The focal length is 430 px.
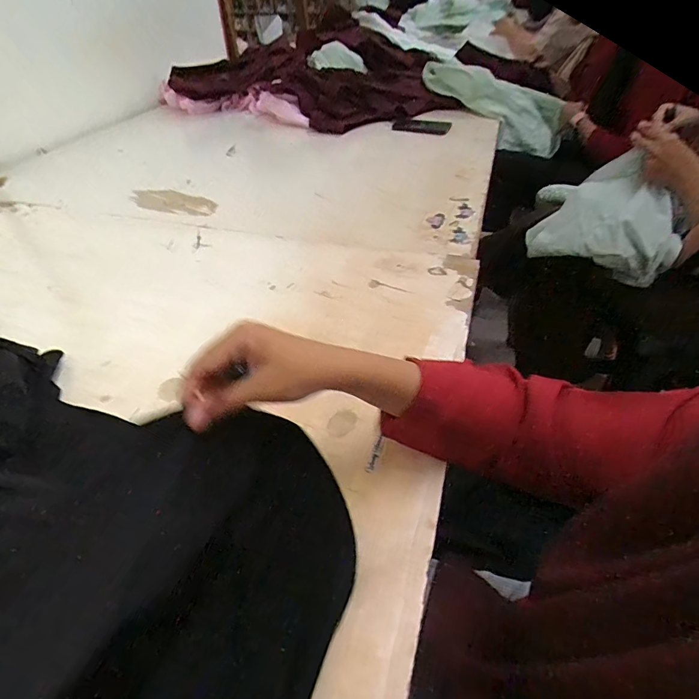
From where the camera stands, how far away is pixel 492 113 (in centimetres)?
120.0

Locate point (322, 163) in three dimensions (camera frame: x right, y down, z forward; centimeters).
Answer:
(-6.9, -46.8, 108.9)

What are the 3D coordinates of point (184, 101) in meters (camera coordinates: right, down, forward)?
(-0.547, -0.822, 1.434)

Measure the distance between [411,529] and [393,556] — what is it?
0.03m

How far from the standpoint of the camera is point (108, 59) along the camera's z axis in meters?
1.28

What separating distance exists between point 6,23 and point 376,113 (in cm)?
102.8

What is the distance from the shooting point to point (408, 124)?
1144 millimetres

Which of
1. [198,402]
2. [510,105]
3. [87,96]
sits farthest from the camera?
[87,96]

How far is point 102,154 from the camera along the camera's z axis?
1.15 m

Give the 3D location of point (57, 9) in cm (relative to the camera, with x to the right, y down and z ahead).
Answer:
(-78.7, -91.7, 116.4)

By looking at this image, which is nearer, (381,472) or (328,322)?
(381,472)

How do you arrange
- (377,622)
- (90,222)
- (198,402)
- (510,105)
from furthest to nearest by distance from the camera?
(510,105) > (90,222) > (377,622) > (198,402)

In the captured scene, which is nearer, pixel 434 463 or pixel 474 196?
pixel 434 463

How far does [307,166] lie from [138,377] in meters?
0.74

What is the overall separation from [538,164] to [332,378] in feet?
3.77

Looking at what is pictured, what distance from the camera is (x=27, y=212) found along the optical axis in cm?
88.9

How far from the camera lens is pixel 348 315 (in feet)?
2.02

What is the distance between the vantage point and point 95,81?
1.30 meters

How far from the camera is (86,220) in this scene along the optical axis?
857 millimetres

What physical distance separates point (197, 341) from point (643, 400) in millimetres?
520

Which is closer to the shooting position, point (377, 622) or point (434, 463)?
point (377, 622)

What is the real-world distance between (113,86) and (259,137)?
0.47m

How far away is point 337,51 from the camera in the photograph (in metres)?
1.45
